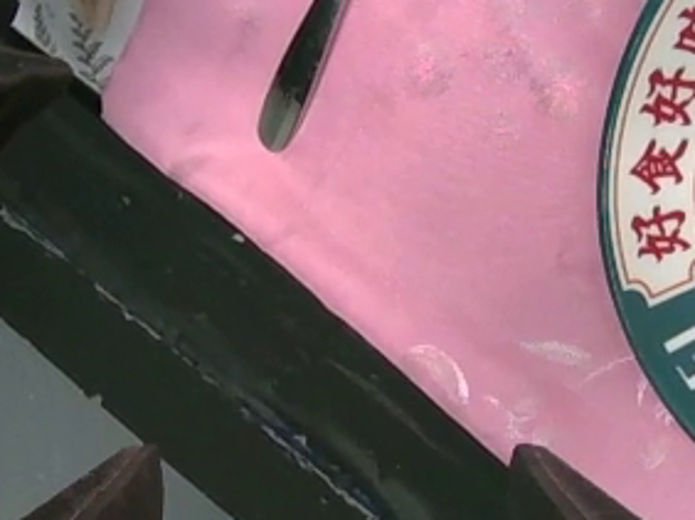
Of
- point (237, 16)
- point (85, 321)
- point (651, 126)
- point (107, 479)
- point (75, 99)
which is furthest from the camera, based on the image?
point (85, 321)

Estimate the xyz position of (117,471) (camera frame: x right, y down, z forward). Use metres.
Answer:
(-0.031, 0.028, 0.128)

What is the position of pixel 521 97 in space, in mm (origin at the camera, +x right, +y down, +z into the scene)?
(48, -45, 275)

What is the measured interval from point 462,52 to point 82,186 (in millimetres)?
171

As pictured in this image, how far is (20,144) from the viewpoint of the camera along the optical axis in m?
0.386

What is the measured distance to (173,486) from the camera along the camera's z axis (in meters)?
0.414

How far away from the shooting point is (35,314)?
41.8 centimetres

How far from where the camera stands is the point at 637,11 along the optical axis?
250mm

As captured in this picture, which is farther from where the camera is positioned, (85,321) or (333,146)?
(85,321)

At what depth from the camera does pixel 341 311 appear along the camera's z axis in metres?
0.320

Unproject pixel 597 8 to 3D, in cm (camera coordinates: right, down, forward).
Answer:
(6.4, -6.4, 25.5)

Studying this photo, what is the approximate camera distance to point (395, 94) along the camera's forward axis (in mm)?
293

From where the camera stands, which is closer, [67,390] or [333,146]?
[333,146]

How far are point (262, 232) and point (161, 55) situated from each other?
0.066m

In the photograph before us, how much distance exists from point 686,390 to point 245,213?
153mm

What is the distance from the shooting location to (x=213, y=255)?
14.17 inches

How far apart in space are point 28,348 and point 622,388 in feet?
0.871

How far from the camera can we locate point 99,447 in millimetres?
429

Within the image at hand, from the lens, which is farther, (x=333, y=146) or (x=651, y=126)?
(x=333, y=146)

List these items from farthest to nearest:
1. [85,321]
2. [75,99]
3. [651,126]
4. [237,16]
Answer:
[85,321]
[75,99]
[237,16]
[651,126]

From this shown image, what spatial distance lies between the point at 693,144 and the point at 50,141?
24.2 centimetres

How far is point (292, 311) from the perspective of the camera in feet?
1.153

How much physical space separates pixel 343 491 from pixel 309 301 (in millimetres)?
76
